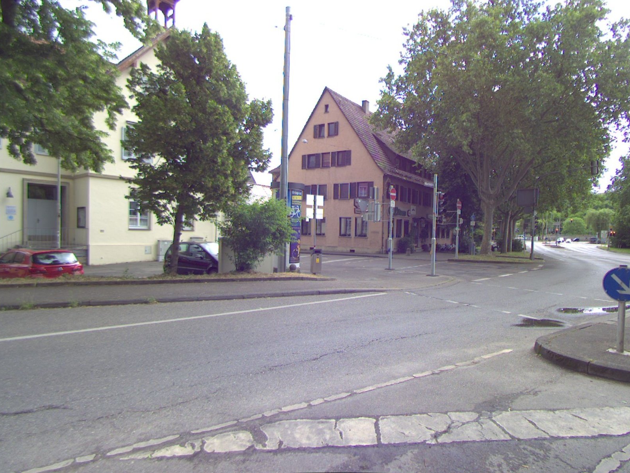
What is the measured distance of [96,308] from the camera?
293 inches

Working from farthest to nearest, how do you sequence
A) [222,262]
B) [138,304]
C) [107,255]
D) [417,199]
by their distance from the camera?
[417,199], [107,255], [222,262], [138,304]

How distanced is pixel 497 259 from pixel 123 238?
75.3ft

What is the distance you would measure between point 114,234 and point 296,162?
19.2 metres

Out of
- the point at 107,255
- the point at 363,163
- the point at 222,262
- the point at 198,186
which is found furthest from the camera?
the point at 363,163

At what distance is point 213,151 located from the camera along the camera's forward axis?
9.91 metres

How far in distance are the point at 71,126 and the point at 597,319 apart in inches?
613

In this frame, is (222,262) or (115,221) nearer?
(222,262)

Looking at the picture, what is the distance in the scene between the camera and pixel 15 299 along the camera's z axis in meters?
7.57

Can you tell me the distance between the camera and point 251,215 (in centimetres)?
1193

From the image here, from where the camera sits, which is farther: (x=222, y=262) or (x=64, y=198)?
(x=64, y=198)

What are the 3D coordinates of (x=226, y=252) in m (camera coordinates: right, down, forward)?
(-2.75, 0.50, 12.32)

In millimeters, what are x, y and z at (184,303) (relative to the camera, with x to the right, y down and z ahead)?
(-2667, 1321, 8190)

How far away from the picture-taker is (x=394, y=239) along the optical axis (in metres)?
34.5

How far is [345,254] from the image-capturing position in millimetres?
27858

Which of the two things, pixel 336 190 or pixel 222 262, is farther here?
pixel 336 190

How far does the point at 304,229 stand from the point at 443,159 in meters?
14.3

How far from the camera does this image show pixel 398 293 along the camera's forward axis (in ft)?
33.6

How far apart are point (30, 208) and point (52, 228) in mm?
1429

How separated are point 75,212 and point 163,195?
51.1 ft

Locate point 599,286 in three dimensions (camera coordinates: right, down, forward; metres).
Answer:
(3.66, 0.62, 4.75)

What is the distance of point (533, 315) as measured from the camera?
7596mm

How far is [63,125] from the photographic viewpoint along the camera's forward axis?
1295cm
